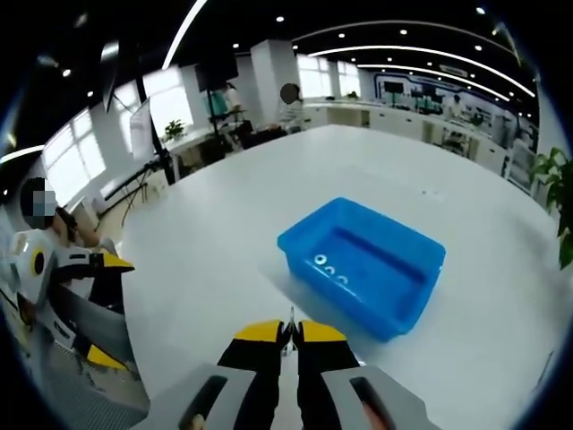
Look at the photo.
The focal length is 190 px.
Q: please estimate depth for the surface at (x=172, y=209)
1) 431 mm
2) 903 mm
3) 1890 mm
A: 1
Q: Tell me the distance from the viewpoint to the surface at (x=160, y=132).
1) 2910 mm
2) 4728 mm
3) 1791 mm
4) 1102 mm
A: 1
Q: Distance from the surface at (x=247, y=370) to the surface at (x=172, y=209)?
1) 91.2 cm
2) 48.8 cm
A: 2
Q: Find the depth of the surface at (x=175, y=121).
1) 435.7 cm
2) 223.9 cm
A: 2
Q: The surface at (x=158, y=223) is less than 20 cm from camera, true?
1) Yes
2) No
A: 2
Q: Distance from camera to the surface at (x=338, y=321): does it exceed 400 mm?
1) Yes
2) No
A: 2
